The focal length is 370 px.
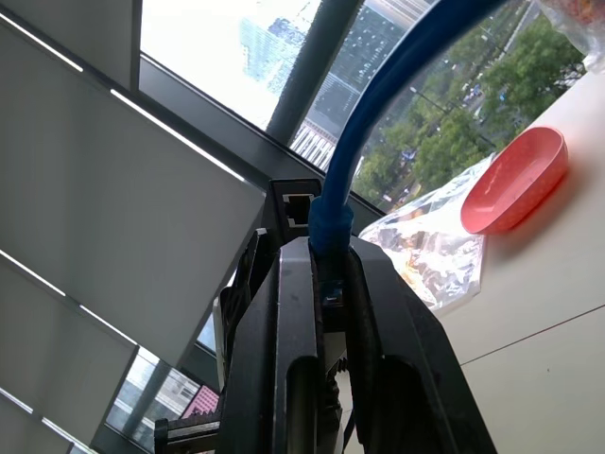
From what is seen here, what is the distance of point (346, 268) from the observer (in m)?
0.09

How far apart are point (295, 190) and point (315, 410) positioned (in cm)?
11.4

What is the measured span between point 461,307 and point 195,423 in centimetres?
38.4

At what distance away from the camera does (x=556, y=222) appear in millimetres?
404

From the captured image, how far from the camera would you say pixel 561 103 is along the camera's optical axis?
0.55 meters

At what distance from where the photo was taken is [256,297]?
0.07 m

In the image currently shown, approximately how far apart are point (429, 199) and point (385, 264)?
1.946 feet

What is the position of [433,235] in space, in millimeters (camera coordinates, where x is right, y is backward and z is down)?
(212, -584, 13)

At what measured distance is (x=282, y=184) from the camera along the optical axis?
0.17 meters

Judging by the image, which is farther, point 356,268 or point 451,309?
point 451,309

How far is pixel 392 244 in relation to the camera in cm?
64.7

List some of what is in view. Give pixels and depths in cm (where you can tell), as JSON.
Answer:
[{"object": "cable", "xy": [378, 105]}, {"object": "box", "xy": [294, 203], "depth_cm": 15.4}]

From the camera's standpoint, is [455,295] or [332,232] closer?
[332,232]

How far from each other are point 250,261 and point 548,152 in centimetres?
48.7

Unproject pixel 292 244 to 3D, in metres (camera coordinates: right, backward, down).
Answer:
(-0.001, -0.089, 0.004)

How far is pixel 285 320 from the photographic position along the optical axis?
6.4cm

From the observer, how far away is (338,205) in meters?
0.08
